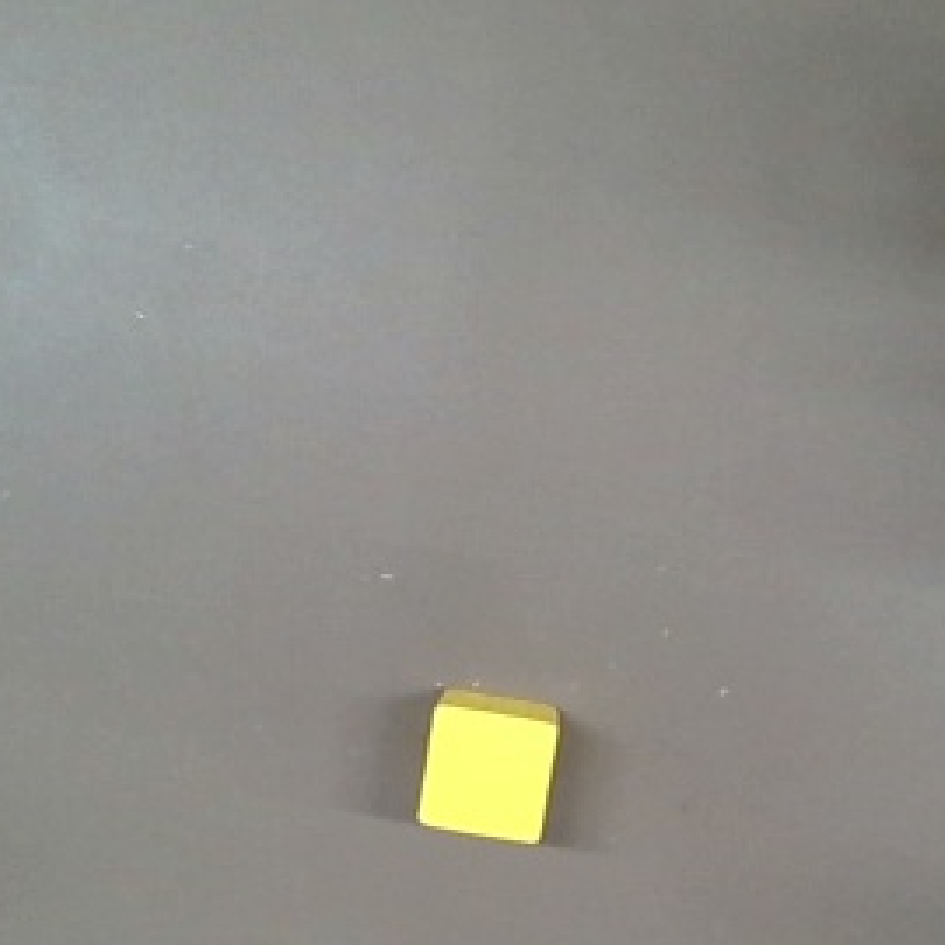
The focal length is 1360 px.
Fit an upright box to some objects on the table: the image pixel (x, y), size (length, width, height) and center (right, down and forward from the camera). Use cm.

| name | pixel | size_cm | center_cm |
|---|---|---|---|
| yellow cube | [488, 764] | [5.2, 5.0, 5.0] | [0.7, 11.7, 54.8] |

